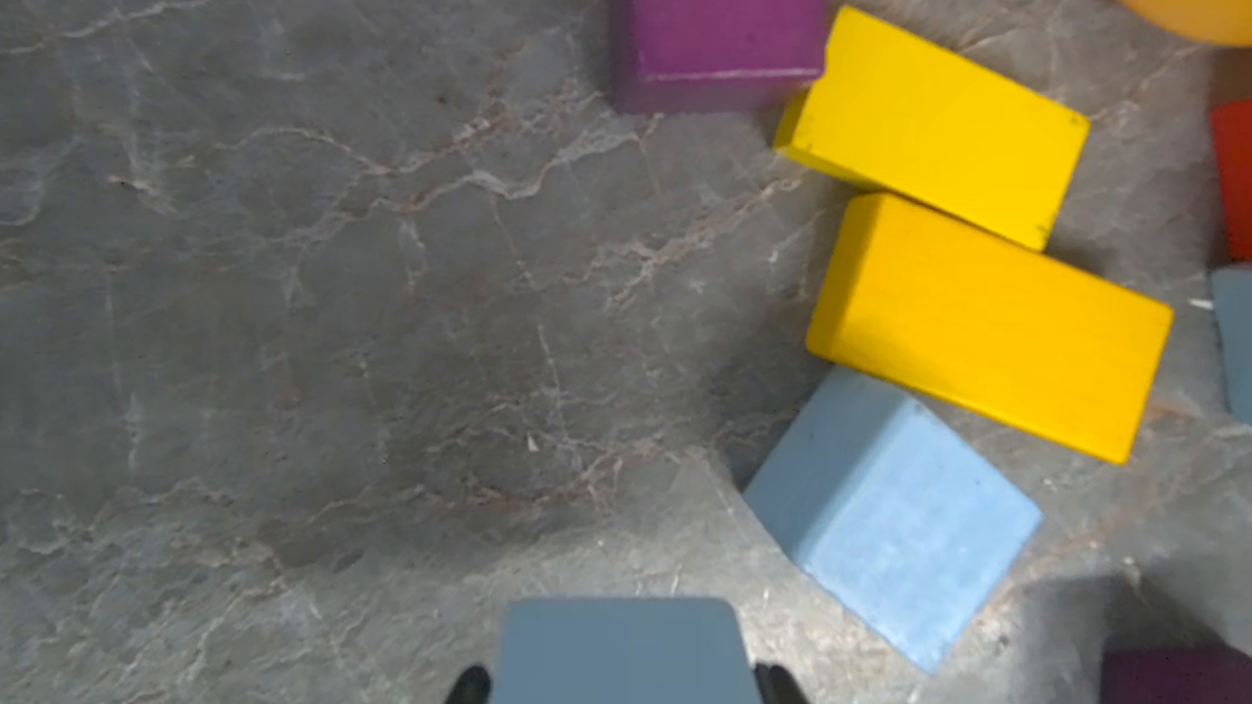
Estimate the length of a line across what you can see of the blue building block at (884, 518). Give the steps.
Real span ~ 2.9 cm
Opposite edges: (826, 589), (955, 433)
Span in pixels = sqrt((955 - 826)**2 + (589 - 433)**2) = 202 px
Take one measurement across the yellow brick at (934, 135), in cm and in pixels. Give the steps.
Real span ~ 2.4 cm
Opposite edges: (908, 196), (967, 60)
Span in pixels = sqrt((967 - 908)**2 + (196 - 60)**2) = 148 px
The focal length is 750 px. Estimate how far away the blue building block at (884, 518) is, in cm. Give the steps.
Depth = focal length * real span / span in pixels = 750 * 2.9 / 202 = 10.8 cm
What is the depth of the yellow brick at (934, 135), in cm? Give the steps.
Depth = focal length * real span / span in pixels = 750 * 2.4 / 148 = 12.2 cm
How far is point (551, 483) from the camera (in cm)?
13.7
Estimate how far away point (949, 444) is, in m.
0.114
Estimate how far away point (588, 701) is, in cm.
8.2
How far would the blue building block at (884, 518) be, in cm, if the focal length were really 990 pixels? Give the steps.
Depth = focal length * real span / span in pixels = 990 * 2.9 / 202 = 14.2 cm
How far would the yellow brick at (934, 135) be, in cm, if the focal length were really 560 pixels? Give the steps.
Depth = focal length * real span / span in pixels = 560 * 2.4 / 148 = 9.1 cm
